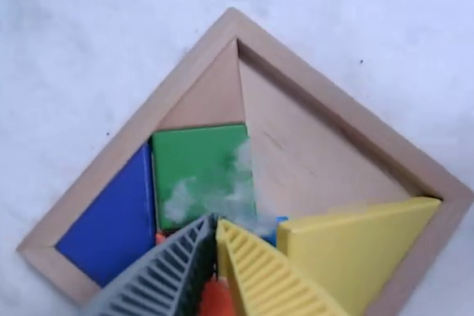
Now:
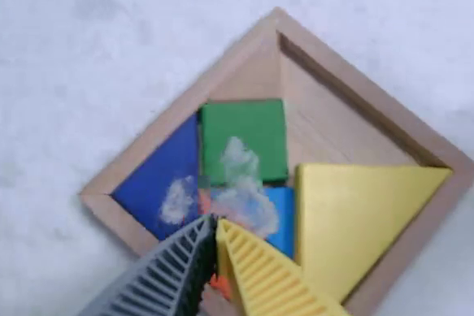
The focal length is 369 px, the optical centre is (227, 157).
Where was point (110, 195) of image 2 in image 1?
[55, 247]
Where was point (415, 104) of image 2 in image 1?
[400, 121]
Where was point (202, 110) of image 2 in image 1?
[152, 139]
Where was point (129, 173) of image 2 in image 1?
[72, 219]
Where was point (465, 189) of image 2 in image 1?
[459, 218]
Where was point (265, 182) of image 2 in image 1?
hidden
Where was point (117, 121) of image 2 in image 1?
[58, 158]
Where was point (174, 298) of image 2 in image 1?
on the gripper
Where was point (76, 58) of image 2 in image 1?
[7, 87]
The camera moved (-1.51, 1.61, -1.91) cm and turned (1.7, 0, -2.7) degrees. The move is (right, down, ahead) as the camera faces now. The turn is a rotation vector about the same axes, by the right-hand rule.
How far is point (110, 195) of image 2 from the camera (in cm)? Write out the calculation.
Same point in image 1: (55, 247)
Lens distortion: small
Without the rotation = (55, 247) rotated by (-1.7, 0, 2.7) degrees = (49, 250)
Shift in x = 49 - 110 = -61 px
Pixels from centre = 49 - 227 = -178 px
Depth = (focal length * move right - pixels from centre * move ahead) / shift = (369 * (-1.51) - (-178) * (-1.91)) / (-61) = (-557.19 - 339.98) / (-61) = -897.17 / (-61) = 14.7 cm
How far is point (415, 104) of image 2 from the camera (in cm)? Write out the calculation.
Same point in image 1: (400, 121)
Lens distortion: small
Without the rotation = (400, 121) rotated by (-1.7, 0, 2.7) degrees = (401, 140)
Shift in y = 140 - 104 = 36 px
Pixels from centre = 140 - 157 = -17 px
Depth = (focal length * move down - pixels from centre * move ahead) / shift = (369 * 1.61 - (-17) * (-1.91)) / 36 = (594.09 - 32.47) / 36 = 561.62 / 36 = 15.6 cm
